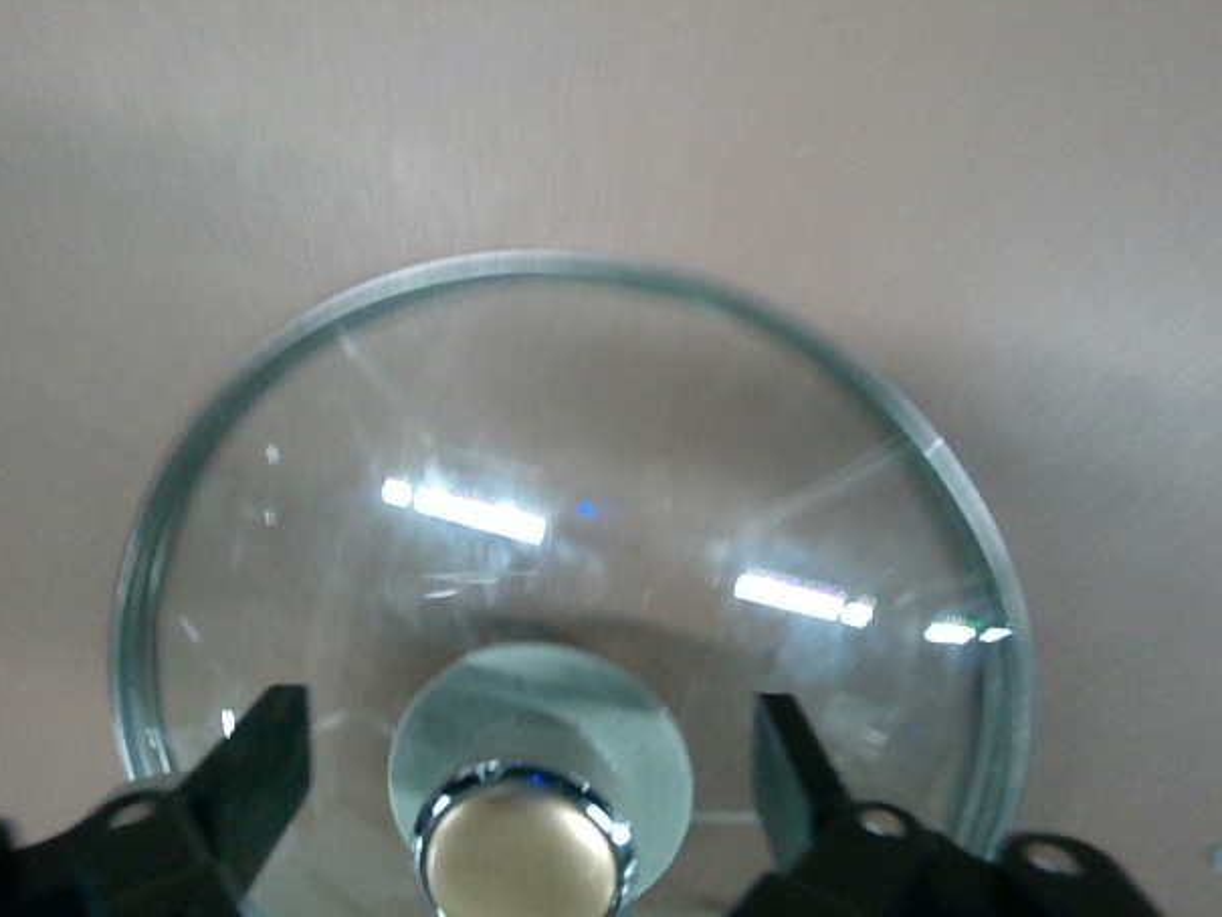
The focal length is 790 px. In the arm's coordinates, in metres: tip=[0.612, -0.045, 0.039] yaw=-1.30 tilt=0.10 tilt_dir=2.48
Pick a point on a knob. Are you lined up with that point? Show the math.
Knob: pixel (526, 847)
Where the gripper would land: (532, 736)
Gap right in the image: about 0.001 m
Gap up in the image: about -0.015 m
Image right, in the arm's axes = (cos(yaw), sin(yaw)) = (cos(-1.30), sin(-1.30)) = (0.267, -0.964)
Image up, in the arm's axes = (-sin(yaw), cos(yaw)) = (0.964, 0.267)
Move = gap right * image right + gap up * image up = 0.001 * (0.267, -0.964) + (-0.015) * (0.964, 0.267) = (-0.014, -0.005) m
Goal = tip + move = (0.612, -0.045) + (-0.014, -0.005) = (0.598, -0.050) m
Length of the move = sqrt((-0.014)^2 + (-0.005)^2) = 0.015 m
Lined up (within 0.02 m)? 0.015 < 0.02, so yes
